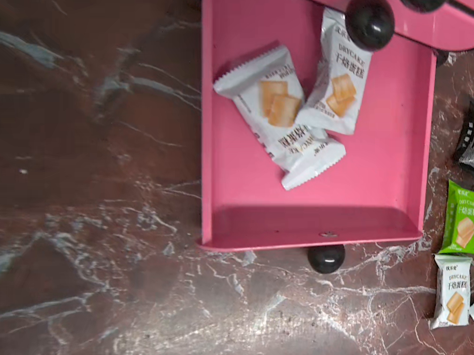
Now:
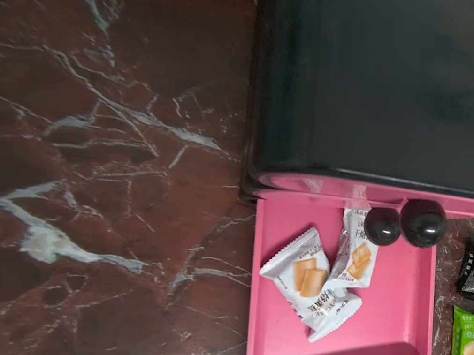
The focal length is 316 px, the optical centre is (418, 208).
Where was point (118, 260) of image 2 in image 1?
[17, 42]
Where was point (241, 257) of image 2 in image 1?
[191, 71]
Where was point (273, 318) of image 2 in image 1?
[234, 149]
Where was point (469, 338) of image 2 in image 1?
[463, 214]
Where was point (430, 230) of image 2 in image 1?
out of view
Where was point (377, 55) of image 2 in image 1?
out of view
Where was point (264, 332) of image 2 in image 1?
[227, 169]
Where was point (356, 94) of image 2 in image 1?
out of view
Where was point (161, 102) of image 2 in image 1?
out of view
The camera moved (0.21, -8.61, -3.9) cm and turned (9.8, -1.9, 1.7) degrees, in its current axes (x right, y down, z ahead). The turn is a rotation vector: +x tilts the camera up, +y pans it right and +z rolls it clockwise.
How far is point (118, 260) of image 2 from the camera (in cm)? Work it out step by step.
In image 1: (17, 42)
Lens distortion: small, but non-square pixels can throw off triangulation
Depth ≈ 23.6 cm
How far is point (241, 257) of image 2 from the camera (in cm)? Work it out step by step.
In image 1: (191, 71)
Lens distortion: small, but non-square pixels can throw off triangulation
Depth ≈ 28.0 cm
